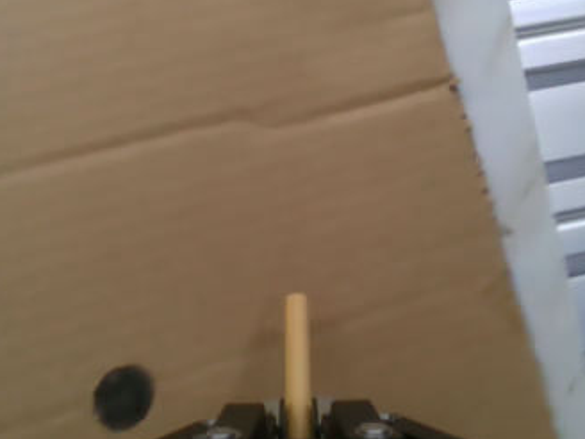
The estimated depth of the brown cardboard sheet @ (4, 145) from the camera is 0.290 m.
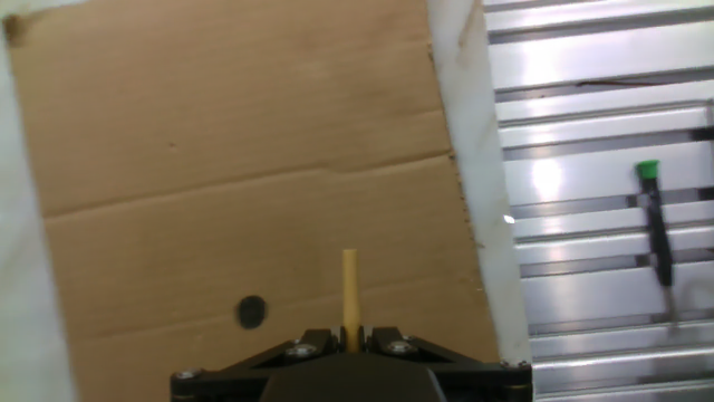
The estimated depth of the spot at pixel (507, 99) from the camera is 0.344 m.
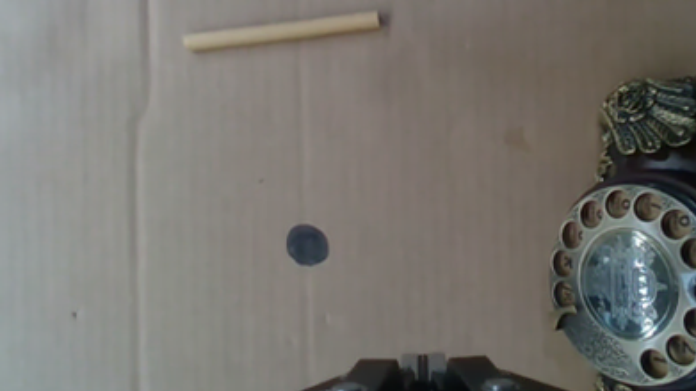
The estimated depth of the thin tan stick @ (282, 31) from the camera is 0.421 m.
